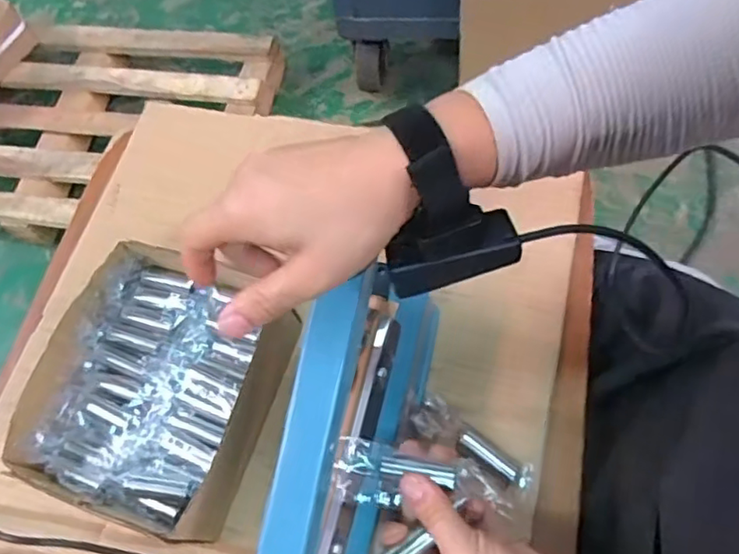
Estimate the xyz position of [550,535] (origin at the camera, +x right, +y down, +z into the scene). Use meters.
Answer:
(0.134, 0.192, 0.448)

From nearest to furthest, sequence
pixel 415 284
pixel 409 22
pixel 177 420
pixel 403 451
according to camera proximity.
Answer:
pixel 415 284 → pixel 403 451 → pixel 177 420 → pixel 409 22

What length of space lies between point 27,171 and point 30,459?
99.6 centimetres

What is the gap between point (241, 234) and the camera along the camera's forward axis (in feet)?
0.953

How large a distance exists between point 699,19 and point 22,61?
4.847 feet

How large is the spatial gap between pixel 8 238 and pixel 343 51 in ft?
2.776

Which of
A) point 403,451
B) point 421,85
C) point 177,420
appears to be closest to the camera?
point 403,451

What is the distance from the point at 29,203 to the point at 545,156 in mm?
1216

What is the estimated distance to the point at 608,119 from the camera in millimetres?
290

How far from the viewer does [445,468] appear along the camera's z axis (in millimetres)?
387

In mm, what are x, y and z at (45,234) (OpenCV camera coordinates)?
(-661, -87, 1214)

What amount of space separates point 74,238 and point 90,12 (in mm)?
1224

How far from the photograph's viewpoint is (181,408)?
1.522 feet

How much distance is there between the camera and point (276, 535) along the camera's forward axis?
1.281ft

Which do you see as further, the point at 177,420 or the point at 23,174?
the point at 23,174

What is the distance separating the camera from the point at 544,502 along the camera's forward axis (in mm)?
454

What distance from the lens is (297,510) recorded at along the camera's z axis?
397 mm

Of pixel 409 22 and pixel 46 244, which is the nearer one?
pixel 409 22

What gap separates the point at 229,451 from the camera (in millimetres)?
450

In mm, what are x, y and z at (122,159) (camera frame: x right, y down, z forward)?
(-260, -124, 627)

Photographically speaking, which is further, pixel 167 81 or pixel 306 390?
pixel 167 81

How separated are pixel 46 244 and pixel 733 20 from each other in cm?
129.6

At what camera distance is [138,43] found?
4.521ft
